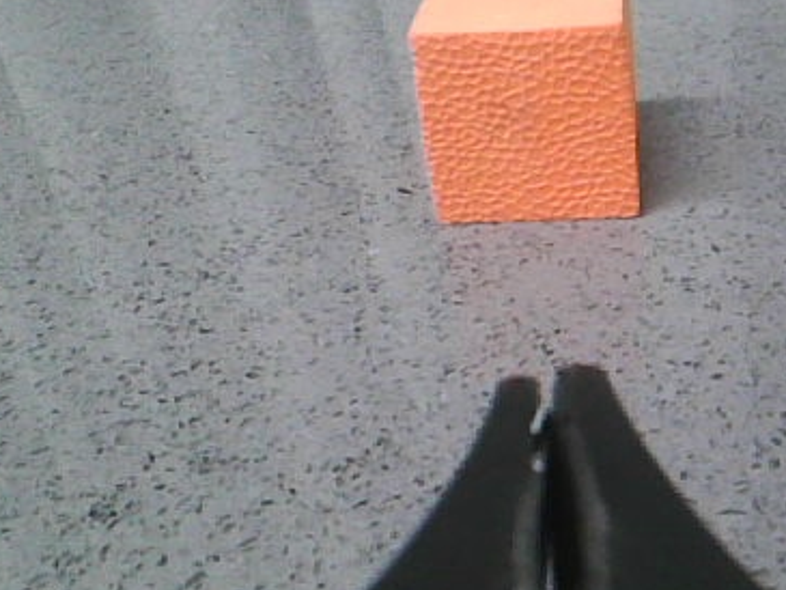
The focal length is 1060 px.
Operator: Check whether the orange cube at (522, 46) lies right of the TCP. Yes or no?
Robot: No.
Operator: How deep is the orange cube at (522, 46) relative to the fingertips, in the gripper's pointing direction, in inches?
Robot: Still 6.8 inches.
